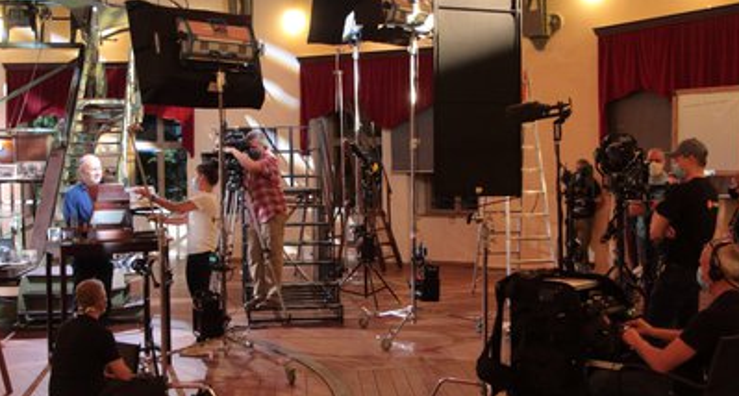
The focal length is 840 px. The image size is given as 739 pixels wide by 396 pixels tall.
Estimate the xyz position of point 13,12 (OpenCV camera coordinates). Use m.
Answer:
(-4.60, -2.41, 10.79)

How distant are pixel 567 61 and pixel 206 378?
758 centimetres

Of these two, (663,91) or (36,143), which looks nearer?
(663,91)

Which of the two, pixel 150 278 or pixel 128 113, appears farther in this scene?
pixel 128 113

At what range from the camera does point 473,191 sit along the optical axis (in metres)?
5.28

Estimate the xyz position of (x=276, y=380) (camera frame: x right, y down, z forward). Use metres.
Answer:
(-0.61, 1.21, 5.55)

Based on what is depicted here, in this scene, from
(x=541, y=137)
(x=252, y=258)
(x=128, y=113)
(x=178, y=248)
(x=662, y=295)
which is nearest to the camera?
(x=662, y=295)

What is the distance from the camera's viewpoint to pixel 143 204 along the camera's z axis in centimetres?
662

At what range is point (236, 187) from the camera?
7.43m

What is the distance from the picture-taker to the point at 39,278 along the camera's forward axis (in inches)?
296

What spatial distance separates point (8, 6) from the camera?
1078cm

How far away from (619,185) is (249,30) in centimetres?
287

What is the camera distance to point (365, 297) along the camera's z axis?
29.0 ft

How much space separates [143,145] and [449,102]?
225 inches

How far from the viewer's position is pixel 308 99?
13.4 m

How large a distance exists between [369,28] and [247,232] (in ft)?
7.07

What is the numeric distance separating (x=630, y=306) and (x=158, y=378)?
2575 millimetres

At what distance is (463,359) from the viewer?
240 inches

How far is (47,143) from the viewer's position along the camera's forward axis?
39.6 ft

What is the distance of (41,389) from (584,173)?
7.40 m

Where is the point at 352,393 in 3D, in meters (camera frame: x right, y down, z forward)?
(-0.10, 1.21, 5.21)

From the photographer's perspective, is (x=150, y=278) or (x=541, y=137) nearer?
(x=150, y=278)

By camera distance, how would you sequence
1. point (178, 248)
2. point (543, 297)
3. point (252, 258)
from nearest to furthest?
point (543, 297) < point (252, 258) < point (178, 248)
